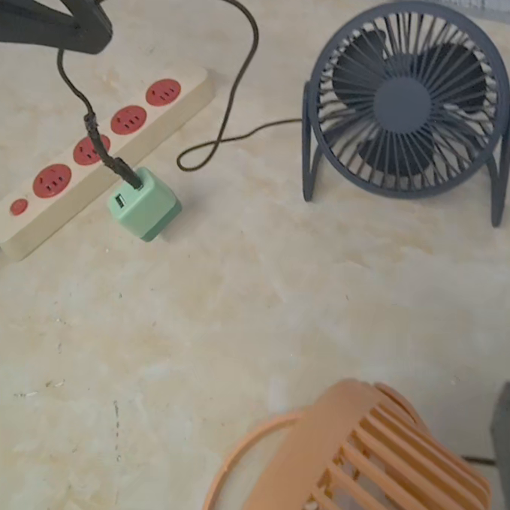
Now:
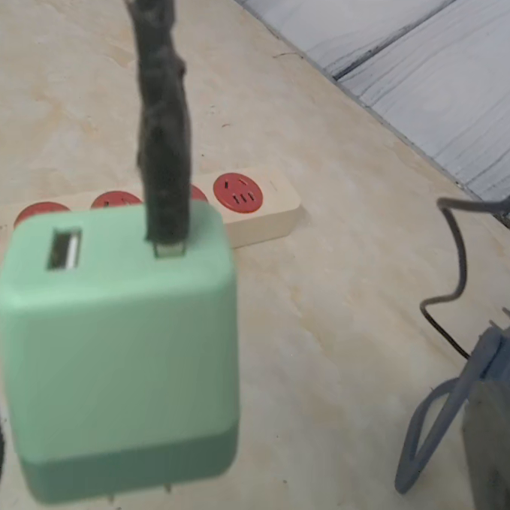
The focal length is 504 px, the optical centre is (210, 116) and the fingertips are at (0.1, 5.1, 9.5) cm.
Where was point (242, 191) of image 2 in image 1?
[166, 89]
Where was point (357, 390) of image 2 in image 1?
[277, 164]
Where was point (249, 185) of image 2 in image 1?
[169, 83]
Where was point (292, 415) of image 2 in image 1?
[239, 199]
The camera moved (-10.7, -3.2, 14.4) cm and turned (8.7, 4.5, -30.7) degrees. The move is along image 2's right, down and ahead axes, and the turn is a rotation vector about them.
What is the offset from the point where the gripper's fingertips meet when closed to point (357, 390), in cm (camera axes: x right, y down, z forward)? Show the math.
In image 1: (277, 164)
Lens distortion: small
With the camera's turn undone = (277, 164) rotated by (-8.7, -4.5, 30.7) degrees = (185, 257)
Parallax in x = 185 - 357 = -172 px
Pixels from centre = 185 - 210 = -25 px
Depth = (focal length * move right - pixels from centre * move ahead) / parallax = (504 * (-10.7) - (-25) * 14.4) / (-172) = (-5392.8 - (-360)) / (-172) = -5032.8 / (-172) = 29.3 cm
Right of the camera: about 8.5 cm
Down from the camera: about 14.9 cm
From the fingertips = (right, down, depth) - fingertips = (8.5, 14.9, 29.3) - (0.1, 5.1, 9.5) = (8.4, 9.8, 19.8) cm
Would closing now pinch that exact spot? no
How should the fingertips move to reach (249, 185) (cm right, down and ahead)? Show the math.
In image 1: (169, 83)
Lens distortion: small
With the camera's turn undone = (169, 83) rotated by (-8.7, -4.5, 30.7) degrees = (133, 129)
Parallax in x = 133 - 249 = -116 px
Pixels from centre = 133 - 210 = -77 px
Depth = (focal length * move right - pixels from centre * move ahead) / parallax = (504 * (-10.7) - (-77) * 14.4) / (-116) = (-5392.8 - (-1108.8)) / (-116) = -4284 / (-116) = 36.9 cm
Right of the camera: about 2.9 cm
Down from the camera: about 4.7 cm
From the fingertips = (right, down, depth) - fingertips = (2.9, 4.7, 36.9) - (0.1, 5.1, 9.5) = (2.8, -0.4, 27.4) cm
Would closing now pinch that exact spot? no
